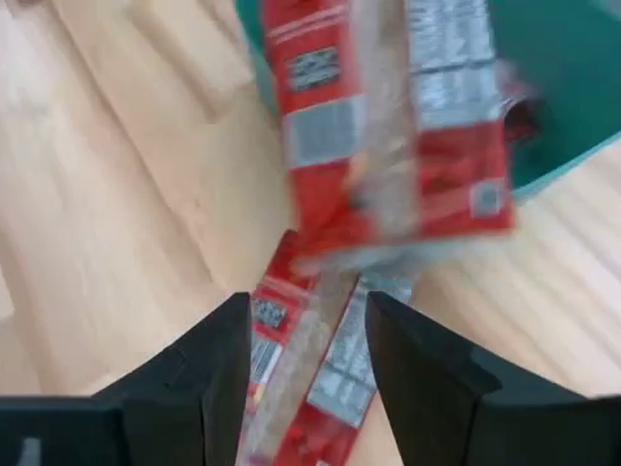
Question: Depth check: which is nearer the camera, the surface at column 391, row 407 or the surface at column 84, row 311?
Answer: the surface at column 391, row 407

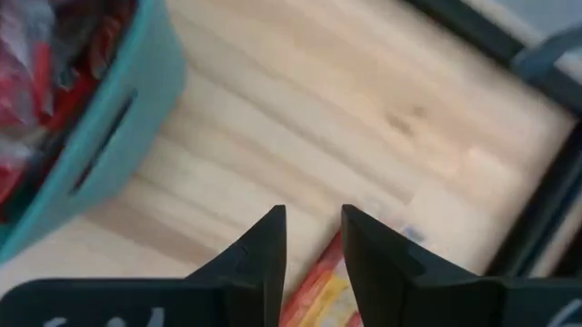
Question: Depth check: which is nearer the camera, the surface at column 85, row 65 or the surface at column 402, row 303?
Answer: the surface at column 402, row 303

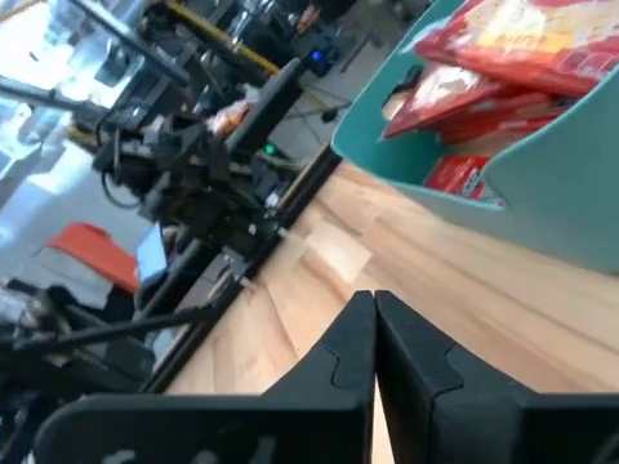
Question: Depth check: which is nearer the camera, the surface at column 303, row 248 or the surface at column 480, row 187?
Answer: the surface at column 480, row 187

